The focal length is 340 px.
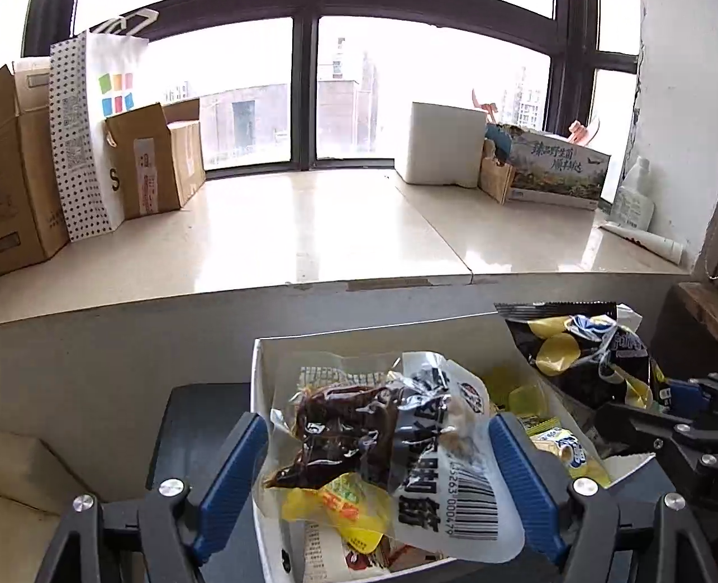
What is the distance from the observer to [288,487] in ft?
0.33

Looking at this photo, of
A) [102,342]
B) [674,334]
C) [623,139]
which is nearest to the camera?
[102,342]

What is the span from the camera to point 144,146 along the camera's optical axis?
19.62 inches

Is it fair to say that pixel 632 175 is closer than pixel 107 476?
No

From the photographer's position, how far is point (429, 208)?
568 mm

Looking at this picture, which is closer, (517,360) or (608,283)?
(517,360)

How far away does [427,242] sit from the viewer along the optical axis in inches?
17.59

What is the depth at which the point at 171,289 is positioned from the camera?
1.115ft

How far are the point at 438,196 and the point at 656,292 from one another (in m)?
0.46

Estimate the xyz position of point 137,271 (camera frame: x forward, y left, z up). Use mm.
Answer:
(379, 288, 33)

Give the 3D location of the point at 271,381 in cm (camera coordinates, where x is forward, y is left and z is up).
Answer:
(30.4, 8.2, -8.2)

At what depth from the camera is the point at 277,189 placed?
0.66m

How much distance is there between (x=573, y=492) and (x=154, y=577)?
9.4cm

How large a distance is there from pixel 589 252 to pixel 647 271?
4.75 inches

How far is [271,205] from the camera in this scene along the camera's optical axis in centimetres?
56.8

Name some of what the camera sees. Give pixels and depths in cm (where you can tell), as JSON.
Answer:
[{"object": "white open box", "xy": [266, 385]}, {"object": "white foam block", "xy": [444, 142], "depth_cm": 64.9}, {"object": "printed carton", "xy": [559, 173], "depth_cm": 63.8}, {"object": "wide window sill", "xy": [329, 234]}, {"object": "dotted paper bag", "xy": [89, 134]}]

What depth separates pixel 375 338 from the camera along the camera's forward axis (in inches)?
12.24

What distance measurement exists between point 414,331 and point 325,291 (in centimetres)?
10.2
